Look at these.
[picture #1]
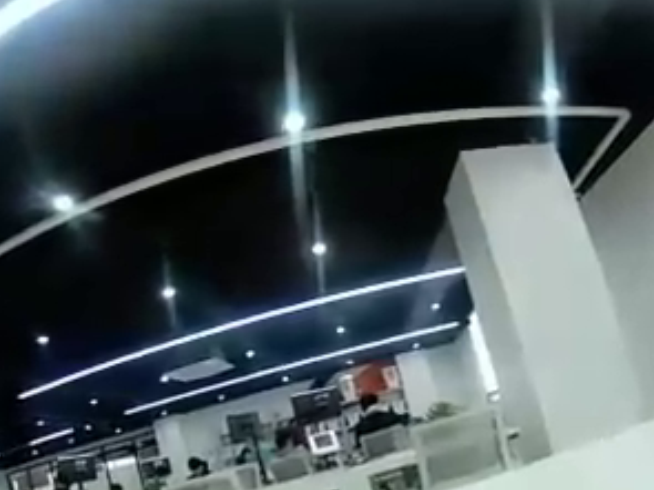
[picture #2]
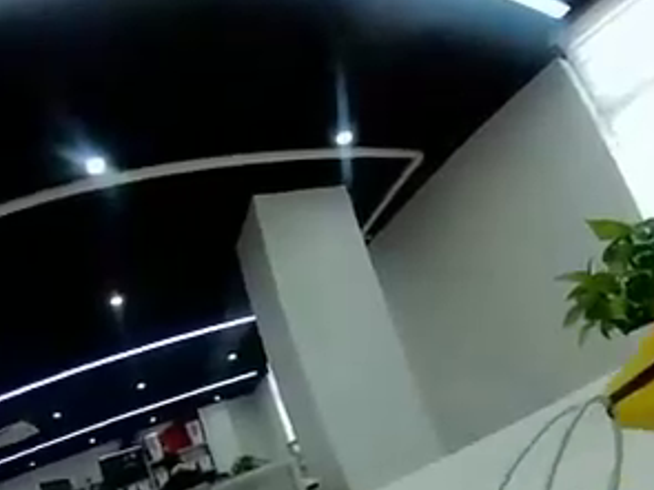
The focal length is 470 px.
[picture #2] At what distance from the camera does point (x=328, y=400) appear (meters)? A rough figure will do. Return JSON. {"value_m": 2.4}
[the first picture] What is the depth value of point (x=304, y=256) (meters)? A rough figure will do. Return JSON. {"value_m": 3.9}
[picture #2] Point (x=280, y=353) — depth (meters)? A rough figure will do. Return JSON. {"value_m": 2.7}
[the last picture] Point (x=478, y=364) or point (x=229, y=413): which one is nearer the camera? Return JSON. {"value": "point (x=478, y=364)"}
